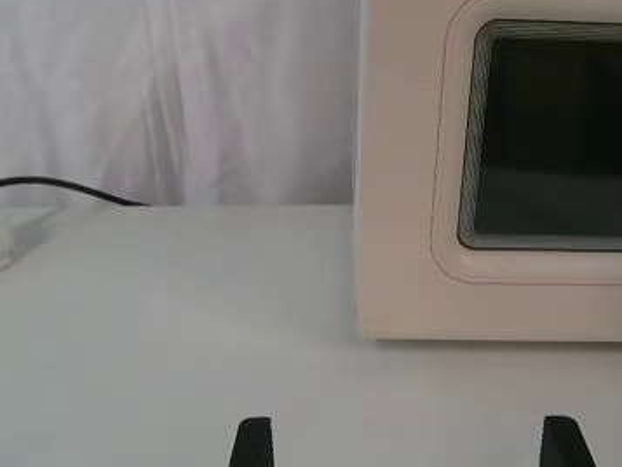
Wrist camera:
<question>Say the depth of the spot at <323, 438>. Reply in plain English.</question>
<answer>I'd say 13.6 inches.</answer>
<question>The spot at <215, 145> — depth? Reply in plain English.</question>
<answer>27.1 inches, roughly.</answer>
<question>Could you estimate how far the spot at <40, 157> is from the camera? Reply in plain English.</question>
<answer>I'd say 27.0 inches.</answer>
